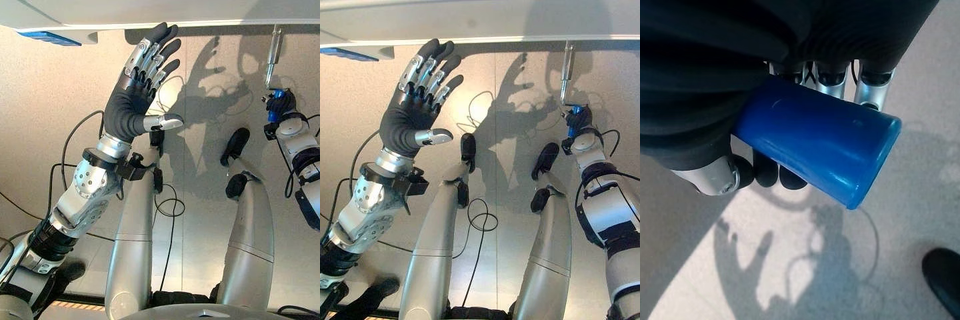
Is pixel (654, 96) or pixel (755, 97) the nearer one?
Pixel (654, 96)
What's the distance to pixel (831, 163) from the camera position, in metres?
Approximately 0.073 meters
What distance is pixel (812, 55) from the camera at, in metres?
Approximately 0.074 meters
What's the length of the vector from pixel (831, 163) to pixel (755, 97), in metres?
Approximately 0.042 meters
Does the gap between the lens and pixel (770, 128) exceed 0.2 meters? Answer yes or no.
No
For this image, determine the depth of pixel (693, 146). [metres]
Approximately 0.063 meters
What's the as-the-crow-flies distance from pixel (654, 96) to pixel (770, 128), in metres?
Approximately 0.040 meters
